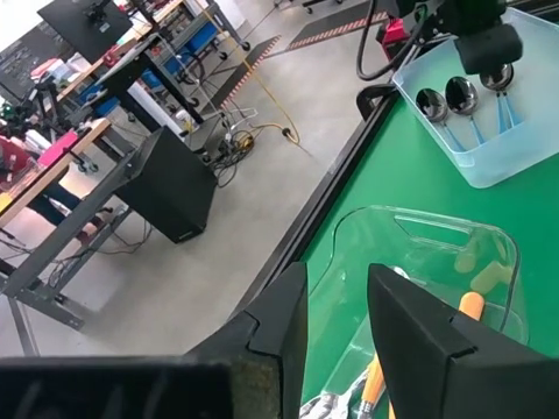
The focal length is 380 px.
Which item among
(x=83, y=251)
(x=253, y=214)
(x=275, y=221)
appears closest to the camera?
(x=275, y=221)

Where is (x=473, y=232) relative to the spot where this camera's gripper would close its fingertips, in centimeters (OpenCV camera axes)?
(13.9, -0.2, 18.4)

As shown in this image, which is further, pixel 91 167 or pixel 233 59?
pixel 233 59

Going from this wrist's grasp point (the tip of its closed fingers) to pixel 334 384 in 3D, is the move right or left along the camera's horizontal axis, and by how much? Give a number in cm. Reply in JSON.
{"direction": "right", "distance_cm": 3.9}

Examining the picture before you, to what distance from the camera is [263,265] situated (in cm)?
211.0

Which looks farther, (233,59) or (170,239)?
(233,59)

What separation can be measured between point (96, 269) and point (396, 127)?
349.0cm

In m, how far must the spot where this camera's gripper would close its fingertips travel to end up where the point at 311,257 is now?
0.415

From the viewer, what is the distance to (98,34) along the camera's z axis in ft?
10.073

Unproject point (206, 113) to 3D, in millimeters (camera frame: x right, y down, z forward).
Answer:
(-745, -991, 3957)

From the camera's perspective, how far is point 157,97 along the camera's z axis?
158.77 inches

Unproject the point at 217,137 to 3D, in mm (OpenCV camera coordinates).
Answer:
(-577, -670, 3585)

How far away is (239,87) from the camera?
4.486 m

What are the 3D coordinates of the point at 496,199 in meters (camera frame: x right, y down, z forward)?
(0.243, -0.011, 0.406)

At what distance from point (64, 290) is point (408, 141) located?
375.8 cm

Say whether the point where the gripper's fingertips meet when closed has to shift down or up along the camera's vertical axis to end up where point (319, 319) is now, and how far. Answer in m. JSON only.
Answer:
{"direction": "down", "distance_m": 0.109}

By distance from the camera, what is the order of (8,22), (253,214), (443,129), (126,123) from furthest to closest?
1. (8,22)
2. (126,123)
3. (253,214)
4. (443,129)

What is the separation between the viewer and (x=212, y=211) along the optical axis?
2.944 metres

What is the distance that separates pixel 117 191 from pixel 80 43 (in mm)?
1250

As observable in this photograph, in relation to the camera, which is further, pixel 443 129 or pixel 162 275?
pixel 162 275

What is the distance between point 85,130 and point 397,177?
284.0 centimetres

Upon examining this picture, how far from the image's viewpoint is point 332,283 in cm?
41.1

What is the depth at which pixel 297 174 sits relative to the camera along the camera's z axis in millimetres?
2565

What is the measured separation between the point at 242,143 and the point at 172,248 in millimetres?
1095

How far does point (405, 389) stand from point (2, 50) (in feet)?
17.445

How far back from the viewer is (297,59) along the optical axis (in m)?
4.088

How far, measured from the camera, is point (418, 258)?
38.8cm
